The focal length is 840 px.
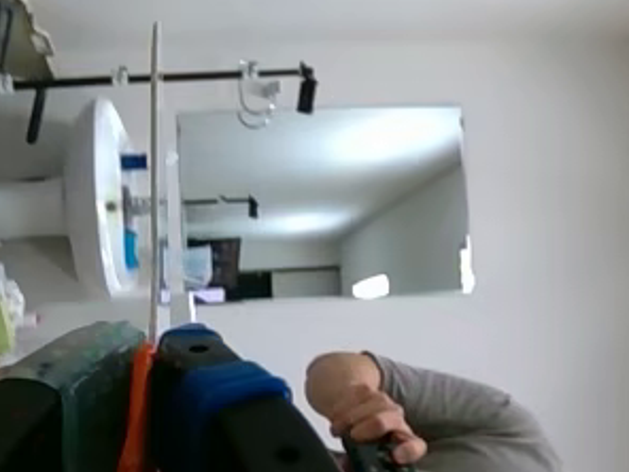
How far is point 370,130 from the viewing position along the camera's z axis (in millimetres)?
2660

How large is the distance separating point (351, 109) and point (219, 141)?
1.452 feet

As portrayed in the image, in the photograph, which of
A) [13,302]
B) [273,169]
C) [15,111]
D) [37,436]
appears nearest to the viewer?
[37,436]

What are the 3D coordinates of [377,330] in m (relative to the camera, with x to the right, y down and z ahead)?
(0.185, 0.286, 2.518)

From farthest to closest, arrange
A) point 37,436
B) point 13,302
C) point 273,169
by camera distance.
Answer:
point 273,169, point 13,302, point 37,436

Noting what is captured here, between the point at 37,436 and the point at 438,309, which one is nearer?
the point at 37,436

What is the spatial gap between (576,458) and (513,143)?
95.9 centimetres

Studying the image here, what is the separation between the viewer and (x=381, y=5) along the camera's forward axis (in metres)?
2.360

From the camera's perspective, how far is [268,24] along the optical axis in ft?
7.954

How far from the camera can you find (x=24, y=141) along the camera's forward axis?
7.837 feet

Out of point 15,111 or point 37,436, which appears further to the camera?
point 15,111

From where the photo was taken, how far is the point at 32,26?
2.044m

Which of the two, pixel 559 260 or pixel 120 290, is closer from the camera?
pixel 120 290

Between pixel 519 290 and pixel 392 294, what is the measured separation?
395mm

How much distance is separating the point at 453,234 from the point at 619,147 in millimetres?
549

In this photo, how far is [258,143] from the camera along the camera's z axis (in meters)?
2.747

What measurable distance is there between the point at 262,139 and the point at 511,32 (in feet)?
2.634

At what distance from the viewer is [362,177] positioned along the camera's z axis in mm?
2931

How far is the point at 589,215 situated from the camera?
2597 mm

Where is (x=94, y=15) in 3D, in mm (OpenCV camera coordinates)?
(-602, -599, 2293)

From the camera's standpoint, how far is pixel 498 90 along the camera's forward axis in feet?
8.576

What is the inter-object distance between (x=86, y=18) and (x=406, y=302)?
1.227m

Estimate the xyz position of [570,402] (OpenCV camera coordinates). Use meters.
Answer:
(0.761, 0.501, 2.528)
